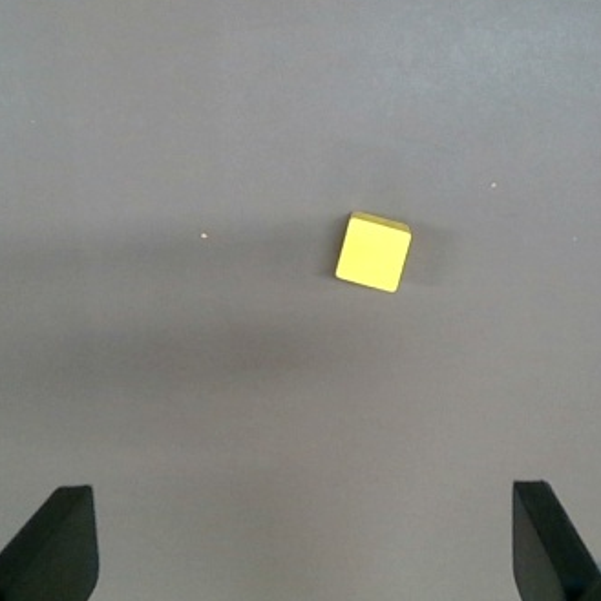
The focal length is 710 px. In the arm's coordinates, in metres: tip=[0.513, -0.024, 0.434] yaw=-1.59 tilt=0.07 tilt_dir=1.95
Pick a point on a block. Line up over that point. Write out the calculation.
Block: at (373, 254)
Where the gripper would land: (363, 242)
Gap right in the image ≈ 0.008 m
Gap up in the image ≈ -0.009 m
Image right, in the arm's axes = (cos(yaw), sin(yaw)) = (cos(-1.59), sin(-1.59)) = (-0.019, -1.000)
Image up, in the arm's axes = (-sin(yaw), cos(yaw)) = (1.000, -0.019)
Move = gap right × image right + gap up × image up = 0.008 × (-0.019, -1.000) + (-0.009) × (1.000, -0.019) = (-0.009, -0.008) m
Target = tip + move = (0.513, -0.024) + (-0.009, -0.008) = (0.504, -0.032) m
Length of the move = √((-0.009)² + (-0.008)²) = 0.012 m
Lined up before the move (within 0.02 m)? 0.012 < 0.02, so yes
